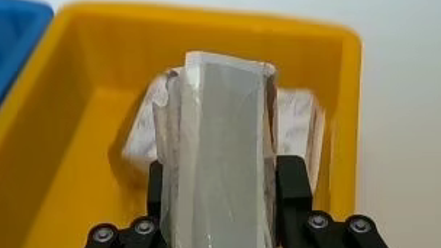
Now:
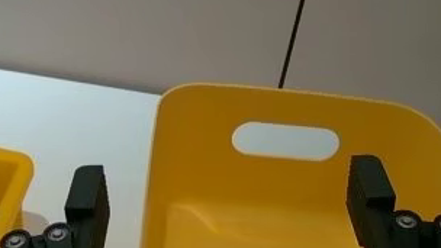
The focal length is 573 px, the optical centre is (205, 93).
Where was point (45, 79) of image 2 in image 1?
out of view
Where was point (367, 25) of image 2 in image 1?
out of view
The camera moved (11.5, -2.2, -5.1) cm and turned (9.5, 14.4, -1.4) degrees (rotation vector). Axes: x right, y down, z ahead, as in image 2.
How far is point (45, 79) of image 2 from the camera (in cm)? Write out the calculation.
In image 1: out of view, so can't triangulate
Estimated depth ≈ 55.1 cm
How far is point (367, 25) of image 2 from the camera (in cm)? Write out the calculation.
In image 1: out of view, so can't triangulate
Estimated depth ≈ 47.4 cm
